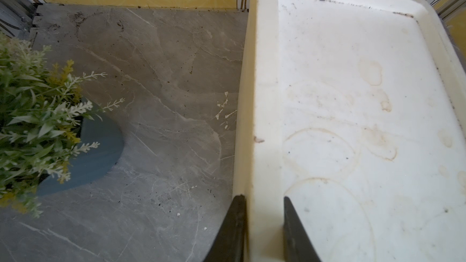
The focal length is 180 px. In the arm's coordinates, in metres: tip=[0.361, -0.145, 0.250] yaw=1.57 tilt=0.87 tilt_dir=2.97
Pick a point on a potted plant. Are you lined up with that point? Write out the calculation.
Potted plant: pixel (45, 114)
Where the gripper would land if lowered vertically: (257, 206)
Gap right in the picture ≈ -0.181 m
Gap up in the picture ≈ 0.067 m
Picture right, in the arm's axes = (cos(yaw), sin(yaw)) = (cos(1.57), sin(1.57)) = (0.001, 1.000)
Picture up, in the arm's axes = (-sin(yaw), cos(yaw)) = (-1.000, 0.001)
Move = gap right × picture right + gap up × picture up = -0.181 × (0.001, 1.000) + 0.067 × (-1.000, 0.001) = (-0.067, -0.181) m
Goal = tip + move = (0.361, -0.145) + (-0.067, -0.181) = (0.294, -0.326) m
Length of the move = √((-0.067)² + (-0.181)²) = 0.193 m
Lined up (within 0.02 m)? 0.193 ≥ 0.02, so no
